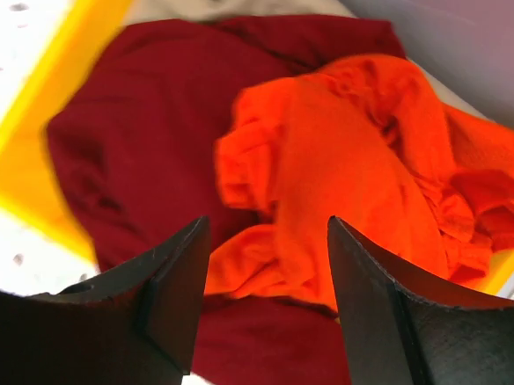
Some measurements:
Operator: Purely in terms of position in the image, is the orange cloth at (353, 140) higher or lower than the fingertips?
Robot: higher
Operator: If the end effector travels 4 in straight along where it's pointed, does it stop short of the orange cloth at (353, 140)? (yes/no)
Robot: no
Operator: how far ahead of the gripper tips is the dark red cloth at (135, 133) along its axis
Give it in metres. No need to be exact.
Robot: around 0.08 m
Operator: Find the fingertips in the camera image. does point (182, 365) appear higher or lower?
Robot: lower
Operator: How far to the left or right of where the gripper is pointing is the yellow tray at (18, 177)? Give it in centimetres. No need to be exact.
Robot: left 18 cm
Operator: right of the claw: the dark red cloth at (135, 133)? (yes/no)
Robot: no
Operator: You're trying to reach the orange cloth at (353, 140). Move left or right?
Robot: right
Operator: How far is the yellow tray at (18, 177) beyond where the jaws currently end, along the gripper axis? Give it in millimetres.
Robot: around 80 mm
